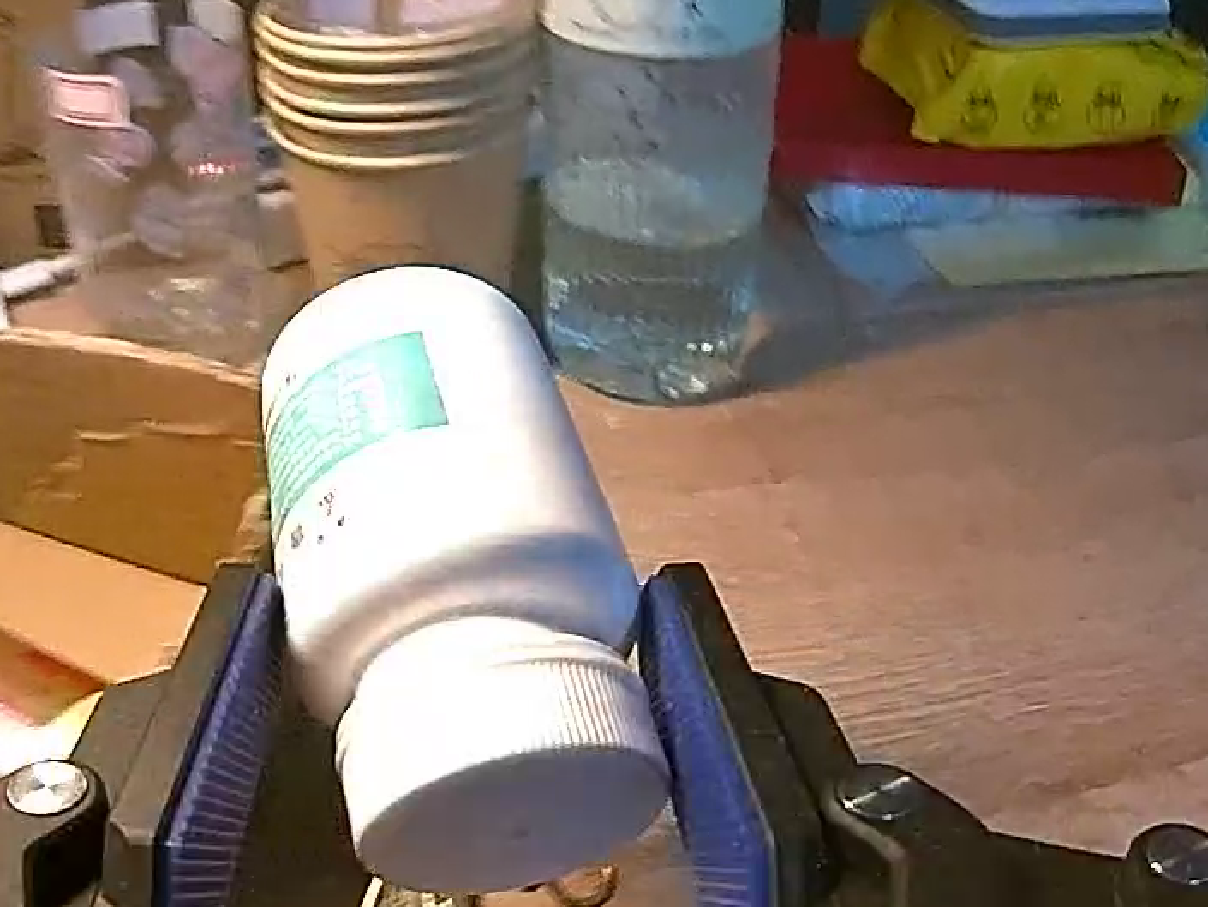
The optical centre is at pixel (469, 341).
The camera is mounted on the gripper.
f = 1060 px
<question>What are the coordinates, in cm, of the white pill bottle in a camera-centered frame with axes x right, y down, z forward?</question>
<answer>(-0.1, 2.5, 10.7)</answer>
